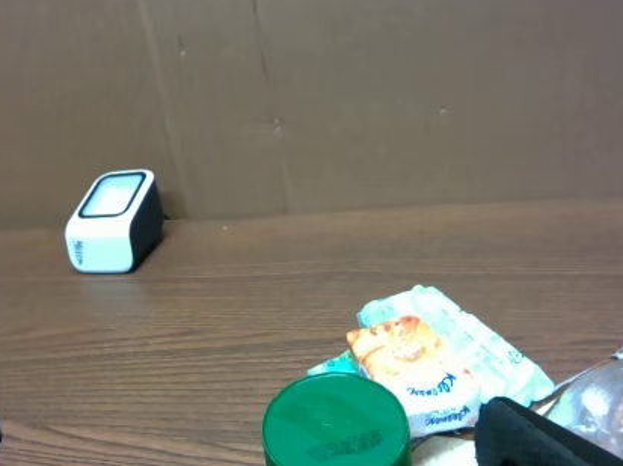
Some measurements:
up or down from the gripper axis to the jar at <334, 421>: Down.
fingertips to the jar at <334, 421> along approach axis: 9 cm.
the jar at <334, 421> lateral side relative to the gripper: Right.
